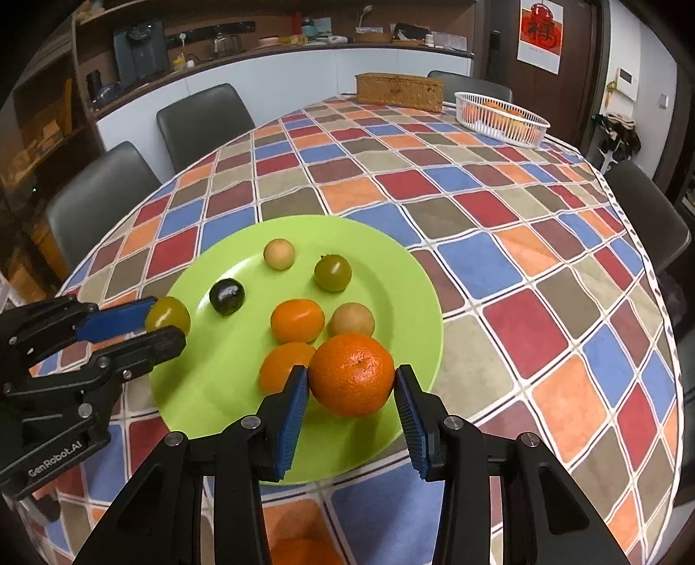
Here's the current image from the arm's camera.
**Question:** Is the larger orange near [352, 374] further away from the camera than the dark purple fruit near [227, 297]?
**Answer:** No

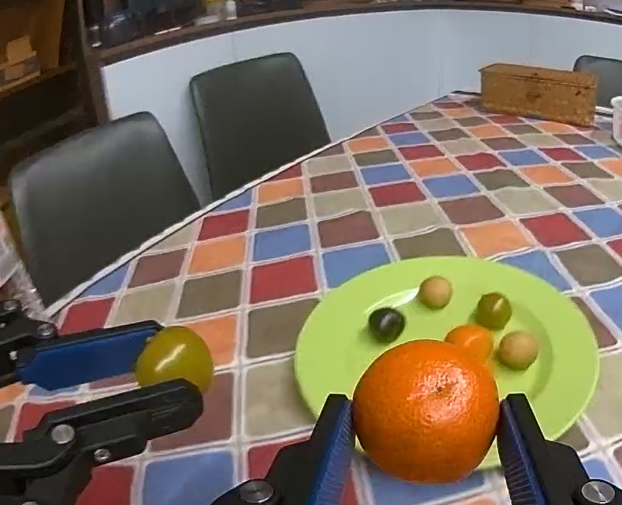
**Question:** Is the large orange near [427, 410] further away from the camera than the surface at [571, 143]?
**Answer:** No

